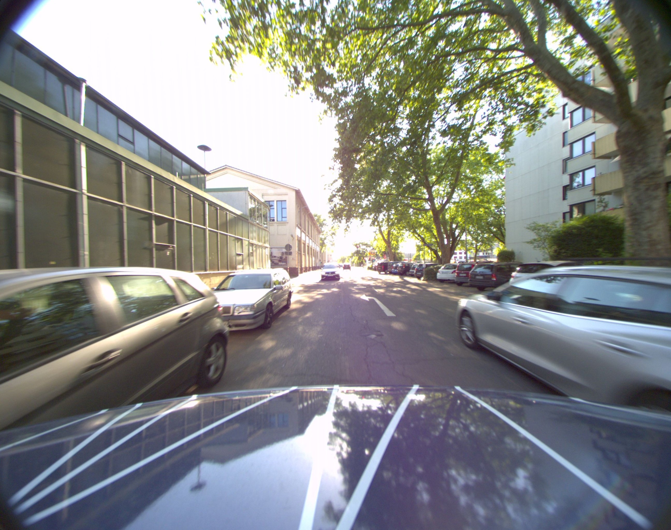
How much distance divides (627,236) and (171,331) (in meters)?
10.3

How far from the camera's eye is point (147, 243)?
7191 mm

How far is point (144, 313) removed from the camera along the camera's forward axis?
2.19 meters

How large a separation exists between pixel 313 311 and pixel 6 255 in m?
6.67

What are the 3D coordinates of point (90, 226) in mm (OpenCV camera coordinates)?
(-5703, -960, 5447)

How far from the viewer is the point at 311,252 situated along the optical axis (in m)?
50.0

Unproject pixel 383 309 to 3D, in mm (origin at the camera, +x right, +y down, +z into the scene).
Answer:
(1596, 1418, 8081)

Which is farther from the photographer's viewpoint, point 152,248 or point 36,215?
point 152,248

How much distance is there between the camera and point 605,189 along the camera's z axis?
1733 cm

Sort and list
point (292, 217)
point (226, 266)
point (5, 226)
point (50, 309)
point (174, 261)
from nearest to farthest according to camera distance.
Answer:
point (50, 309), point (5, 226), point (174, 261), point (226, 266), point (292, 217)

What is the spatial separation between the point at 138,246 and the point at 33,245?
235 cm

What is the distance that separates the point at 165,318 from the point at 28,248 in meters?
4.37

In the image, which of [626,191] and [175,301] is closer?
[175,301]

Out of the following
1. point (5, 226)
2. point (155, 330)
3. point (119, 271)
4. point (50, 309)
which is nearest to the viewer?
point (50, 309)

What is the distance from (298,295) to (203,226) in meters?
5.53

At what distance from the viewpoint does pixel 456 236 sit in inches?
1849

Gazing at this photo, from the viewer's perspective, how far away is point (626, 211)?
6434 millimetres

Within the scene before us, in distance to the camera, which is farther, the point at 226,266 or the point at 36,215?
the point at 226,266

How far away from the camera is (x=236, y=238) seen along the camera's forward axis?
13219mm

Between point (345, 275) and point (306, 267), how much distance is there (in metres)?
12.0

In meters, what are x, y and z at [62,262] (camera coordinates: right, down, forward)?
(-5.68, -0.10, 4.88)

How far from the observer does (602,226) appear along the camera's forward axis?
42.5 feet

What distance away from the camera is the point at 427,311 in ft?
25.2
